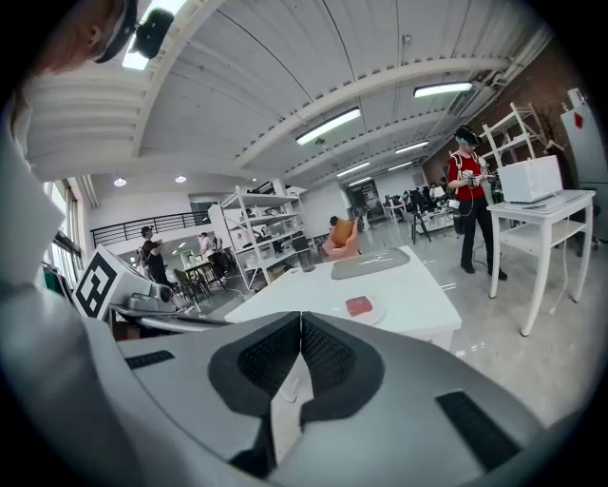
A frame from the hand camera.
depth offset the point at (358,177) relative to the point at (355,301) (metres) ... 4.71
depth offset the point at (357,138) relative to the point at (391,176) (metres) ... -1.50
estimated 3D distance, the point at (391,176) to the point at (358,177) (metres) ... 1.31
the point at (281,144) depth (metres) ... 2.84
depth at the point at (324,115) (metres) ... 2.16
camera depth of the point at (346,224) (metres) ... 2.79
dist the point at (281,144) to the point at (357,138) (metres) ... 2.05
